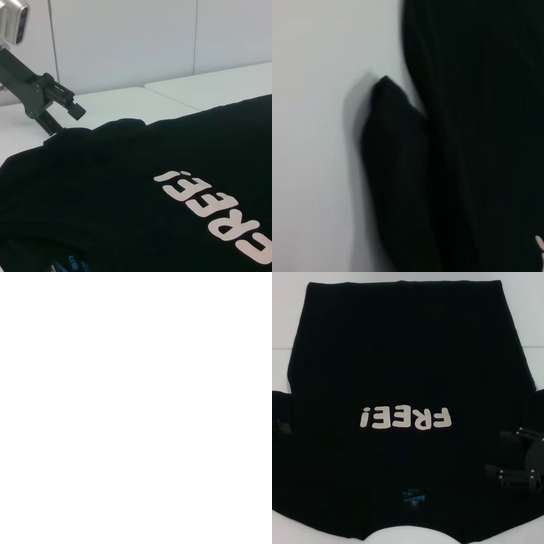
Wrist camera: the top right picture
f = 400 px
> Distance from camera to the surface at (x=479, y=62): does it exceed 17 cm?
Yes
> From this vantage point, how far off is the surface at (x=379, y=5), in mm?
Around 287 mm
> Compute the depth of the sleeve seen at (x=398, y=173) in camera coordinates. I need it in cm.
Around 23.8 cm
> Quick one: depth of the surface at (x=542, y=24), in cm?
Around 56.9 cm
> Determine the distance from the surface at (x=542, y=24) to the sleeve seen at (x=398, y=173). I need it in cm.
Around 42.4 cm
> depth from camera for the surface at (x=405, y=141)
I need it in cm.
Around 25.4 cm
